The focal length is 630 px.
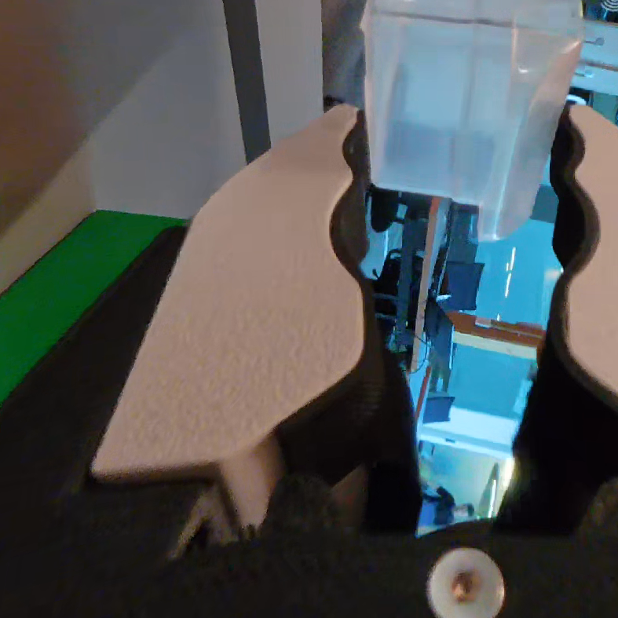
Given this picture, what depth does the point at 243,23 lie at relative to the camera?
1.490ft

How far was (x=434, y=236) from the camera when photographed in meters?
2.475

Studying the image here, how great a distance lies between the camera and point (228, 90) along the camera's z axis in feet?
1.541

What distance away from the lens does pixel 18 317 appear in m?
0.312

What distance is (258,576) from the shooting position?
59 mm

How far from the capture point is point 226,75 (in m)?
0.457

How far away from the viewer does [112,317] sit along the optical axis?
0.089 m

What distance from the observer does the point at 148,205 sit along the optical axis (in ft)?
1.373

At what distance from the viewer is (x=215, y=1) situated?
0.408 metres
